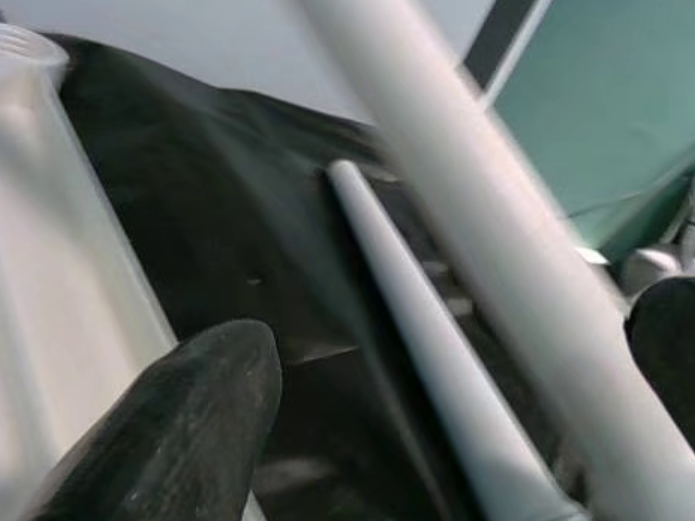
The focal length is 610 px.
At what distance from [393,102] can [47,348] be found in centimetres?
15.1

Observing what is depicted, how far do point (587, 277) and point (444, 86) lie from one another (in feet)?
0.265

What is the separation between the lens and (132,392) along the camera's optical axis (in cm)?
7.7

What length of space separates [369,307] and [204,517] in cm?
30.6

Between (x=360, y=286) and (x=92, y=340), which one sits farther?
(x=360, y=286)

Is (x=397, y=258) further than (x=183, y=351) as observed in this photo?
Yes

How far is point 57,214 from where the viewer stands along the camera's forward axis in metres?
0.284

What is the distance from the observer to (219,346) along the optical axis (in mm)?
88

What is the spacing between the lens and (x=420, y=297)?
0.358 m

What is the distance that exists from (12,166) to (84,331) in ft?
0.368

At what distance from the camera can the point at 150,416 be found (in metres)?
0.069

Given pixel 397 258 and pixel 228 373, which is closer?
pixel 228 373

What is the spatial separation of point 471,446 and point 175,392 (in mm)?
234

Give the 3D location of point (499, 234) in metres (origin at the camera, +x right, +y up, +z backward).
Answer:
(0.048, 0.008, -0.187)

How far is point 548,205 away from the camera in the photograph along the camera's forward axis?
201mm

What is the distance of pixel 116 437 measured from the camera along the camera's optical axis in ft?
0.221

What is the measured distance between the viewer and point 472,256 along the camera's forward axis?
0.193 meters

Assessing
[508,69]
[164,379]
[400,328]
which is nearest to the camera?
[164,379]

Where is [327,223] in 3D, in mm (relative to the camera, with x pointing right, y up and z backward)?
(-13, 26, -441)

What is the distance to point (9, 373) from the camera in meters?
0.217

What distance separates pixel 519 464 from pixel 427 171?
14.7 centimetres

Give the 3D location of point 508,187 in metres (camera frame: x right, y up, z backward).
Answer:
(0.053, 0.024, -0.192)

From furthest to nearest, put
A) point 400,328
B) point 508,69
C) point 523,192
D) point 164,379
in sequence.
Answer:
point 508,69
point 400,328
point 523,192
point 164,379
